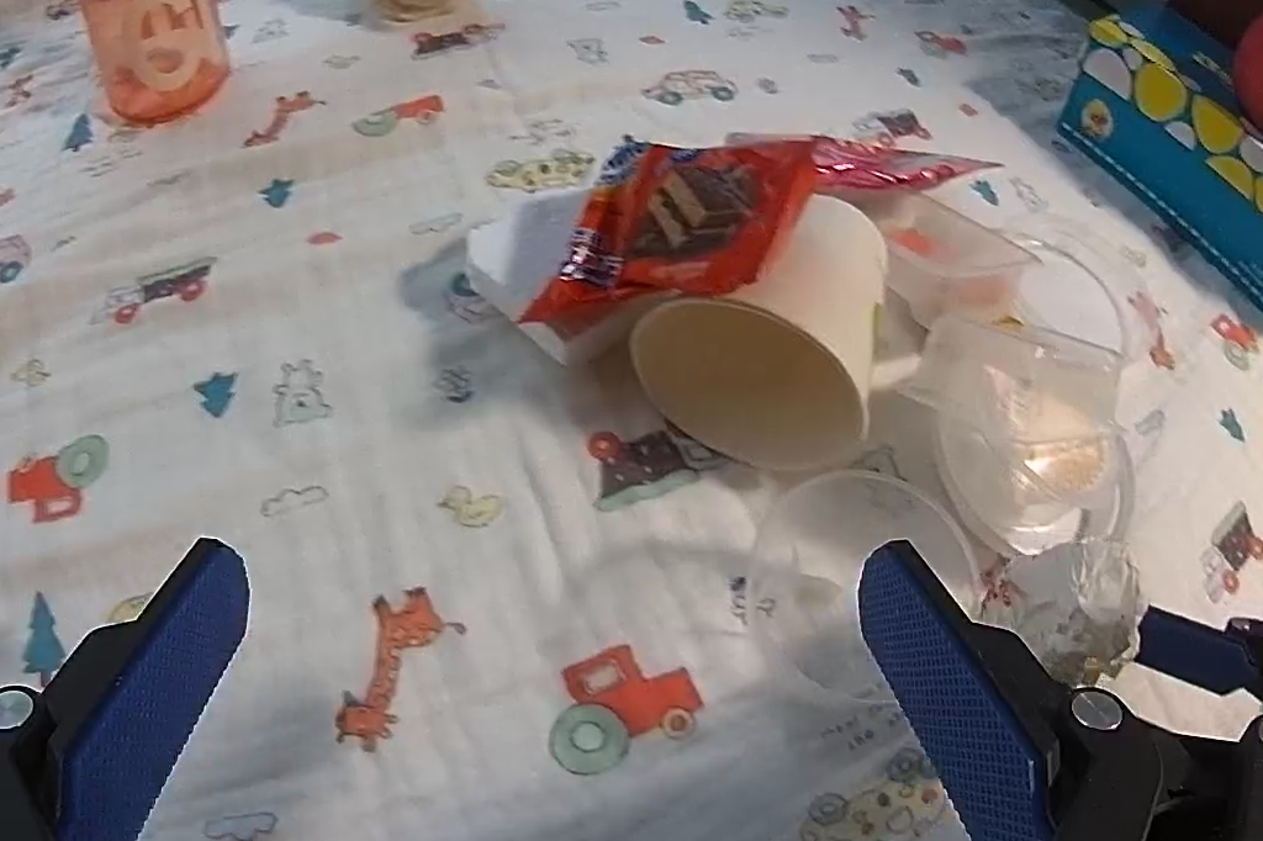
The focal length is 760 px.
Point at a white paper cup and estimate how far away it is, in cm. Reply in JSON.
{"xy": [765, 374], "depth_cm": 21.9}
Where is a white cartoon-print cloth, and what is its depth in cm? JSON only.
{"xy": [25, 345], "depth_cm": 26.1}
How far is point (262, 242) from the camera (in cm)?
30.2
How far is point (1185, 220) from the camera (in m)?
0.341
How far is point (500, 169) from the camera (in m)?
0.338
